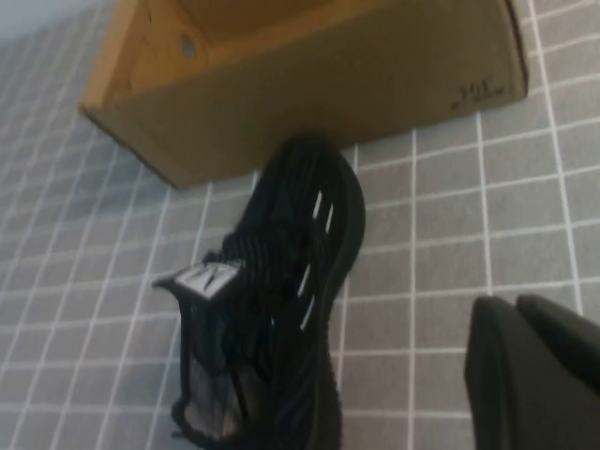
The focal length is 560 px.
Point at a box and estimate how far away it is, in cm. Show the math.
Location: (201, 84)
Opposite edges: (84, 93), (525, 93)
Apparent size = 525 - 84 = 441 px
Real size ≈ 33.8 cm
Distance from the camera = focal length × real size / apparent size = 560 × 33.8 / 441 = 42.9 cm
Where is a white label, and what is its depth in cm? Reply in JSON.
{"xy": [209, 278], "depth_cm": 37.8}
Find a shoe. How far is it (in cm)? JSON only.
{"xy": [259, 391], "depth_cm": 37.6}
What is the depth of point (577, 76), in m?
0.403
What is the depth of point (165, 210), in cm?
53.5
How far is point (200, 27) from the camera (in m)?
0.615
